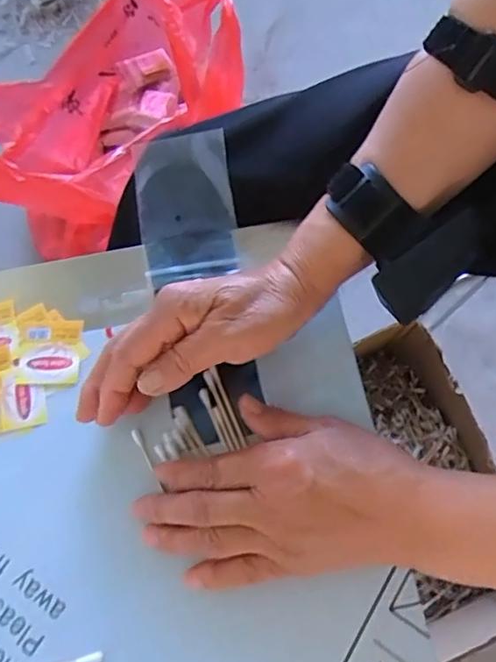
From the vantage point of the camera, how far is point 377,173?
0.305 m

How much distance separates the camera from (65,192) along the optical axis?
67.0 centimetres

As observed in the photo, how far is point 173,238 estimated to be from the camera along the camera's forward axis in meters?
0.387

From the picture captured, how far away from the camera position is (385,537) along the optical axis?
28.8 centimetres

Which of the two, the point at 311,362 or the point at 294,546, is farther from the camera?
the point at 311,362

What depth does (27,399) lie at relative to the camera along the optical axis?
36.2 cm

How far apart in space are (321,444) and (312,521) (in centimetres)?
3.9

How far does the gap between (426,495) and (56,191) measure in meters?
0.562

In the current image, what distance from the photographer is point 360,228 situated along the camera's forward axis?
0.305m

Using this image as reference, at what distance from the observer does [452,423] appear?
0.720 meters

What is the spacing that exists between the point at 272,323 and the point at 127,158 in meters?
0.473

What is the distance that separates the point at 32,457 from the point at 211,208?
0.662ft

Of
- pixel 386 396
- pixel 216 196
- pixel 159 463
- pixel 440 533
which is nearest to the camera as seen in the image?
pixel 440 533

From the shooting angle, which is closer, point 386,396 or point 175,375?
point 175,375

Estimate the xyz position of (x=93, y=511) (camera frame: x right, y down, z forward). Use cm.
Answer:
(-9.5, 11.1, 35.1)

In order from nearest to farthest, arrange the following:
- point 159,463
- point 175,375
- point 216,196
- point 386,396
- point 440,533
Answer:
point 440,533 < point 175,375 < point 159,463 < point 216,196 < point 386,396

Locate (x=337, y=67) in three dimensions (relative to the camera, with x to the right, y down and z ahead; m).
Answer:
(0.187, -0.549, 1.104)

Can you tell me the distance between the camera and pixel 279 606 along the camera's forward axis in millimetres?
335

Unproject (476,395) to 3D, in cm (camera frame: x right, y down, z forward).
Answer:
(34.8, 9.8, 83.1)

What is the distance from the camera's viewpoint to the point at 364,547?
0.293m

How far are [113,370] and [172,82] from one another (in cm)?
71.6

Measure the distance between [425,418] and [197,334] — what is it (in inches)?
20.11

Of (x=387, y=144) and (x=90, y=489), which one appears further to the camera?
(x=90, y=489)
